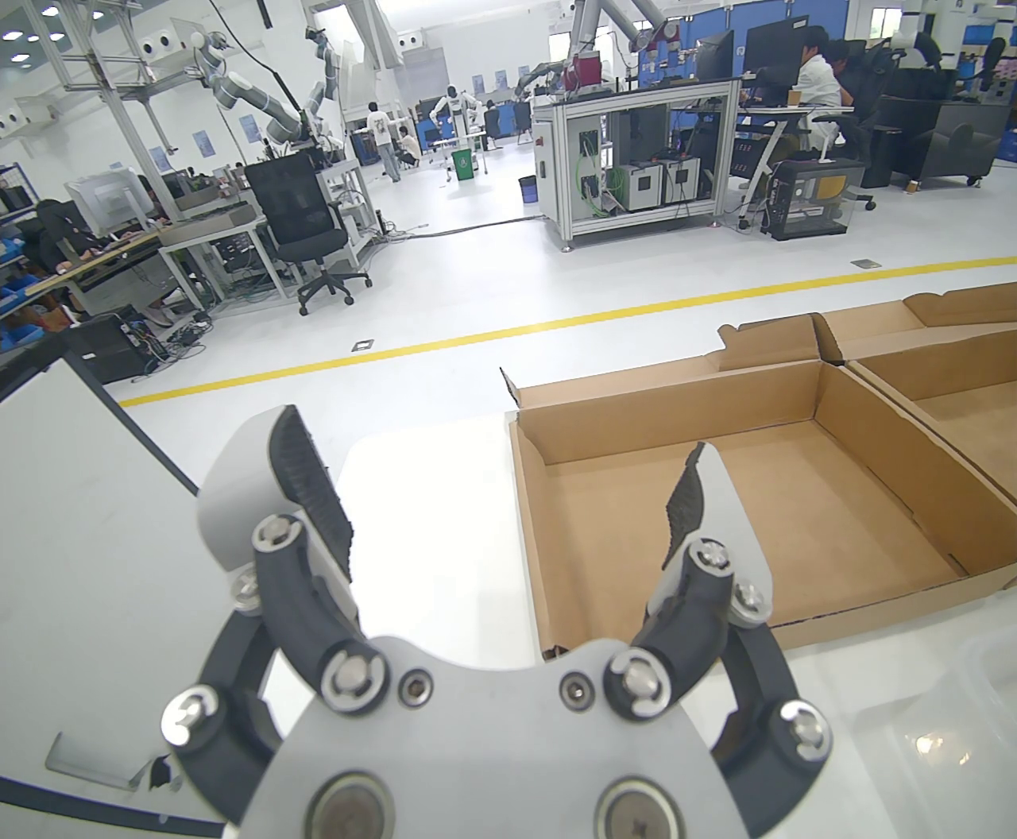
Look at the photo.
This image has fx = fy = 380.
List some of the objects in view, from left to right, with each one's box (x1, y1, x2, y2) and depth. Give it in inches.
- black computer tower: [61, 307, 157, 385]; 99.7 in
- computer monitor: [65, 168, 154, 236]; 115.0 in
- black office chair: [245, 153, 373, 315]; 108.8 in
- white desk: [338, 414, 1017, 839]; 13.7 in
- green trash bin: [452, 149, 474, 181]; 206.8 in
- open cardboard box: [509, 315, 1017, 650]; 11.6 in
- blue bin: [519, 176, 539, 204]; 153.0 in
- computer monitor: [695, 29, 734, 81]; 96.7 in
- white desk: [737, 106, 853, 226]; 93.1 in
- computer monitor: [744, 15, 809, 88]; 88.4 in
- black computer tower: [764, 160, 865, 241]; 92.4 in
- black office chair: [811, 114, 877, 211]; 97.7 in

